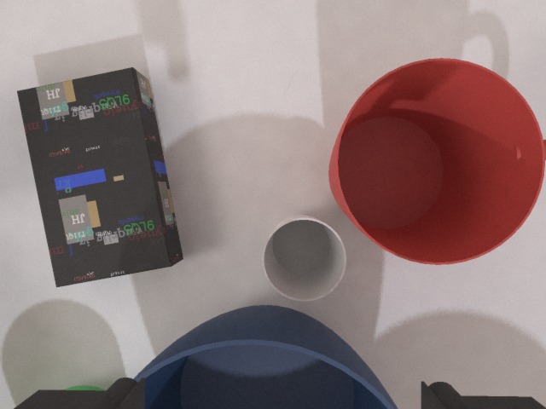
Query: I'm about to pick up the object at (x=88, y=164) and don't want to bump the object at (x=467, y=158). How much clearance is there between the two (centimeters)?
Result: approximately 10.5 centimetres
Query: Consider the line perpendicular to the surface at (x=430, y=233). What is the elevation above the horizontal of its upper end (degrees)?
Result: approximately 4°
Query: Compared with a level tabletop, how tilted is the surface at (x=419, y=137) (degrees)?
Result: approximately 0°
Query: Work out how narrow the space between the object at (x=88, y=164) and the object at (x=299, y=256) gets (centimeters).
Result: approximately 6.0 centimetres
